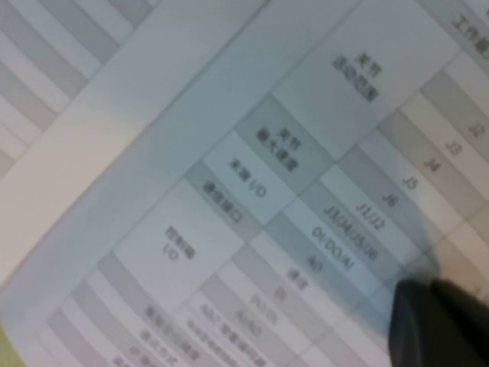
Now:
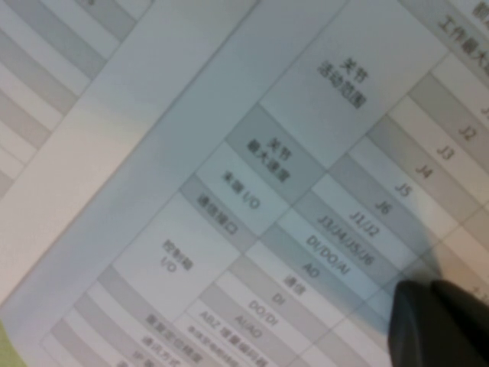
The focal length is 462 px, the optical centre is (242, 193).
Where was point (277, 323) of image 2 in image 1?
[278, 320]
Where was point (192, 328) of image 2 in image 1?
[191, 323]
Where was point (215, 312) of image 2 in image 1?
[213, 309]
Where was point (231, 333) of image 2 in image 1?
[231, 330]
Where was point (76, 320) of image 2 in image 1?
[73, 314]
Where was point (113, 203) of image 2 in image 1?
[117, 197]
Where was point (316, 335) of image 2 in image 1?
[313, 334]
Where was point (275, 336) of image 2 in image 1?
[272, 334]
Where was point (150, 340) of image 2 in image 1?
[148, 334]
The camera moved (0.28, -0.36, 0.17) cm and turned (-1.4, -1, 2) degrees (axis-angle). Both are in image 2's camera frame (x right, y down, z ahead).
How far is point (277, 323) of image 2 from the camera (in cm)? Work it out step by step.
In image 1: (278, 320)
Lens distortion: small
Corrected for the turn = (278, 320) rotated by (1.4, 1, -2) degrees = (290, 307)
Parallax in y = 307 - 323 = -16 px
Pixels from centre = 307 - 193 = 114 px
Depth = (focal length * move down - pixels from centre * move ahead) / parallax = (462 * (-0.36) - 114 * 0.17) / (-16) = (-166.32 - 19.38) / (-16) = -185.7 / (-16) = 11.6 cm
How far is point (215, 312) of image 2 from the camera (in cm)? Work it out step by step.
In image 1: (213, 309)
Lens distortion: small
Corrected for the turn = (213, 309) rotated by (1.4, 1, -2) degrees = (225, 298)
Parallax in y = 298 - 312 = -14 px
Pixels from centre = 298 - 193 = 105 px
Depth = (focal length * move down - pixels from centre * move ahead) / parallax = (462 * (-0.36) - 105 * 0.17) / (-14) = (-166.32 - 17.85) / (-14) = -184.17 / (-14) = 13.2 cm
